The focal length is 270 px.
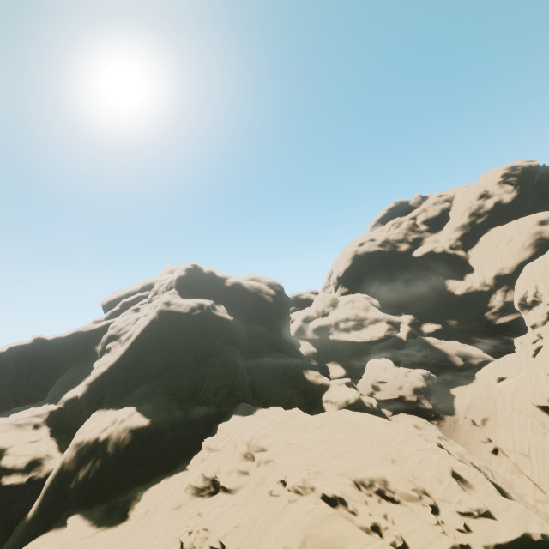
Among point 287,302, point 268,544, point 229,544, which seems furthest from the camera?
point 287,302

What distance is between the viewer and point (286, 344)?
214 feet

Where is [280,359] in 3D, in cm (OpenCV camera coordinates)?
(126, 1673, 5381)

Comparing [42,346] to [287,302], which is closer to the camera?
[42,346]

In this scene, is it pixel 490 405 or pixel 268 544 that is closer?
pixel 268 544

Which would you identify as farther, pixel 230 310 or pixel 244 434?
pixel 230 310

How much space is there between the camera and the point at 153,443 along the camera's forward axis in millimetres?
32406

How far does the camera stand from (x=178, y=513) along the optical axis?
22359mm

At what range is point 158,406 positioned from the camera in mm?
36969

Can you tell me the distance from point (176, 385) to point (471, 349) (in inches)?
3002

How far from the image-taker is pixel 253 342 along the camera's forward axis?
190ft

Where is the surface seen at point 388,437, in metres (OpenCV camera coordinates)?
(11.97, 17.21, 28.91)

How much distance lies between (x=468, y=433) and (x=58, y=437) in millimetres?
61535

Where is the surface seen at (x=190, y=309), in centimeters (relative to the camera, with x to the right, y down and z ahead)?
(-1507, 626, 4947)

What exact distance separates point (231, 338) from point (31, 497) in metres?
31.9

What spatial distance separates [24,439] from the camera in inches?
1272

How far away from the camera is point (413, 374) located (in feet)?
198

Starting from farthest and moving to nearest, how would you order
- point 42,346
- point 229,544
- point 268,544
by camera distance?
point 42,346 → point 229,544 → point 268,544

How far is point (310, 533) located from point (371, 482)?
779 centimetres

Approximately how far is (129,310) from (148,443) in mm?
31981

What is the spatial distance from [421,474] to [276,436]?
505 inches

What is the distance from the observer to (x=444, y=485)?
2242cm

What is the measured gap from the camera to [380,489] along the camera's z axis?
68.1 ft
